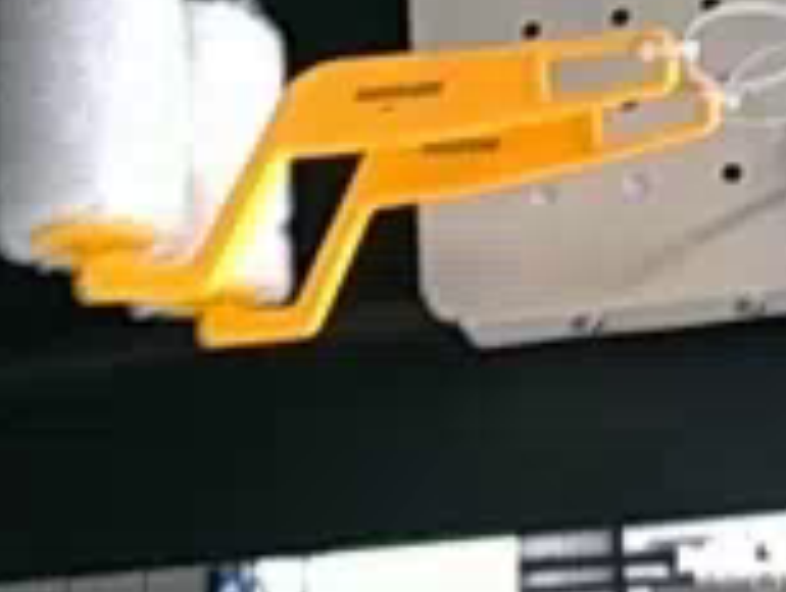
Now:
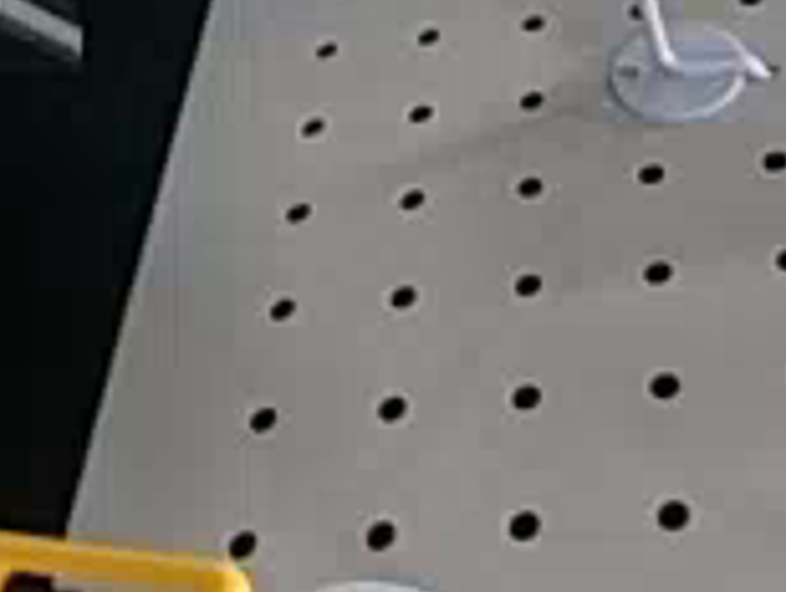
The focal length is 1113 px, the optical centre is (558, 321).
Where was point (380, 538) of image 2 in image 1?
[620, 18]
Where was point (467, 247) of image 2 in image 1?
out of view
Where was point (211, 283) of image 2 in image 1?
out of view
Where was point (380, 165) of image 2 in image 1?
out of view
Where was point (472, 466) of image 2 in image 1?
out of view
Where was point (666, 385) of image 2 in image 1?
out of view
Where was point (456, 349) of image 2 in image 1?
out of view
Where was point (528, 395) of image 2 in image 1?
out of view
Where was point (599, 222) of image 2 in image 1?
out of view
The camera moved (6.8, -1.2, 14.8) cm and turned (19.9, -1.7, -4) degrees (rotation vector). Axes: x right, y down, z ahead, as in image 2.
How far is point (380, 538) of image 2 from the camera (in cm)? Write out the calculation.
Match in image 1: (620, 18)
Lens distortion: small
Corrected for the turn = (620, 18) rotated by (-19.9, 1.7, 4) degrees = (658, 417)
Shift in x = 658 - 380 = 278 px
Pixels from centre = 658 - 558 = 100 px
Depth = (focal length * move right - pixels from centre * move ahead) / shift = (1113 * 6.8 - 100 * 14.8) / 278 = (7568.4 - 1480) / 278 = 6088.4 / 278 = 21.9 cm
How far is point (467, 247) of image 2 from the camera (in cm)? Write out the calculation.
Match in image 1: out of view, so can't triangulate
Depth by eye ≈ 26.1 cm
